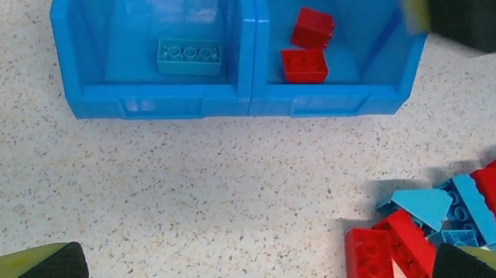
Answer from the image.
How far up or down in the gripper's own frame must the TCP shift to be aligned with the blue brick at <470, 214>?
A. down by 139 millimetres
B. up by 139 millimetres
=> A.
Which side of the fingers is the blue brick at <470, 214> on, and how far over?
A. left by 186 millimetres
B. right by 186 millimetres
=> B.
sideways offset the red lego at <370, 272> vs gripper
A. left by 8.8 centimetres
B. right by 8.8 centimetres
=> B.
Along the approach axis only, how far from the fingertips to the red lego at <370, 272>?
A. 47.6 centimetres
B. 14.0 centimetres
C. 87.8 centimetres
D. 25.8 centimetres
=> B.
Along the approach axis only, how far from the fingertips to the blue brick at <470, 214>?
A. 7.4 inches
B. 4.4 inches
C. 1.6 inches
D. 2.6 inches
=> A.
